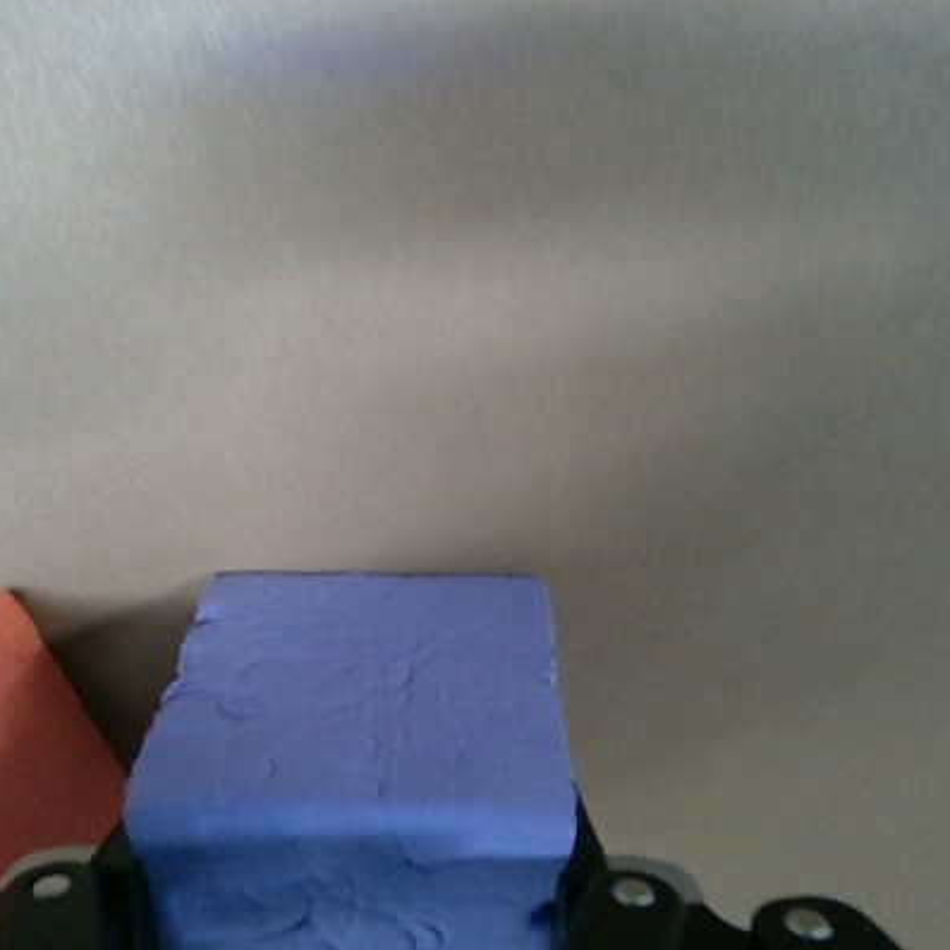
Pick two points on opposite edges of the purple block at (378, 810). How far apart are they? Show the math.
True size ≈ 5.7 cm
Endpoints: (128, 810), (573, 810)
Size in the image = 573 − 128 = 445 px
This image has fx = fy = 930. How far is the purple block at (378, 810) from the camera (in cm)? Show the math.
Distance from the camera = focal length × true size ÷ size in the image = 930 × 5.7 ÷ 445 = 11.9 cm
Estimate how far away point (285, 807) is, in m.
0.12
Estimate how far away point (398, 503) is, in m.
0.16
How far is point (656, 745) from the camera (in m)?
0.18
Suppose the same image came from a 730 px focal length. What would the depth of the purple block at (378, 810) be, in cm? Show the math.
Distance from the camera = focal length × true size ÷ size in the image = 730 × 5.7 ÷ 445 = 9.4 cm
